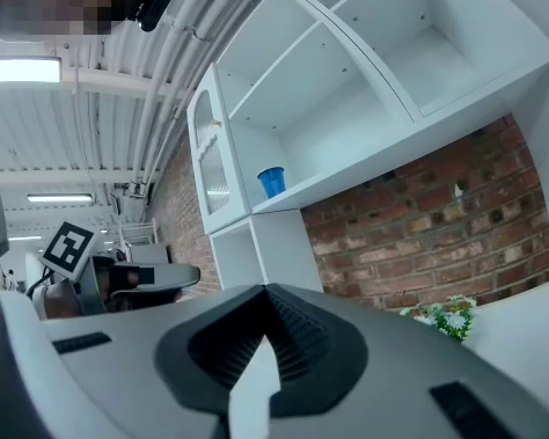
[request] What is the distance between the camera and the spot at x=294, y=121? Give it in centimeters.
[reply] 59.9
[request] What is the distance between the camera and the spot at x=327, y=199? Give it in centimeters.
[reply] 63.9
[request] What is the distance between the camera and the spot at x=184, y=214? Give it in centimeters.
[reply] 171.9
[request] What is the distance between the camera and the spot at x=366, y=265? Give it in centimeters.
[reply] 56.9
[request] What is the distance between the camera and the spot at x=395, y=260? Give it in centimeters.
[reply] 50.2
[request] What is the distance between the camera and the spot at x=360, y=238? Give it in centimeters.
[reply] 57.3
